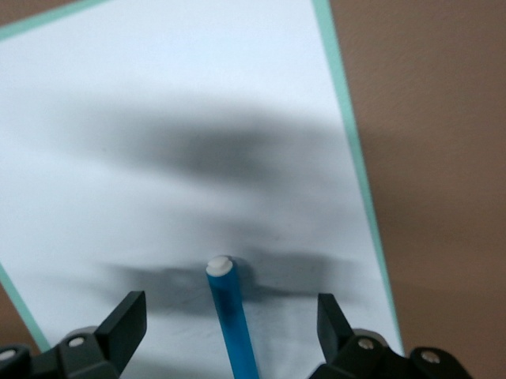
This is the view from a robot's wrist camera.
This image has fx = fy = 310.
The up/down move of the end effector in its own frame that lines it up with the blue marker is 14 mm down.
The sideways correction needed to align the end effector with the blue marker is 2 mm left.
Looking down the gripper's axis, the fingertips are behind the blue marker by 9 mm.
